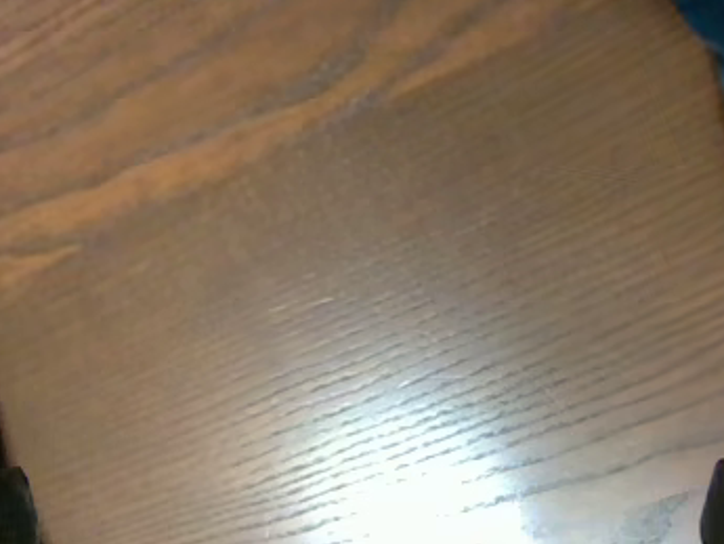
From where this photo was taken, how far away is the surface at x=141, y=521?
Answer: About 30 cm from the camera.
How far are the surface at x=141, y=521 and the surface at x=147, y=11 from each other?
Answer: Looks like 21 cm.
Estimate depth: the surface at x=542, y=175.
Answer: About 25 cm.
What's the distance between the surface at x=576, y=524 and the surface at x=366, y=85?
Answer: About 19 cm, straight-line.
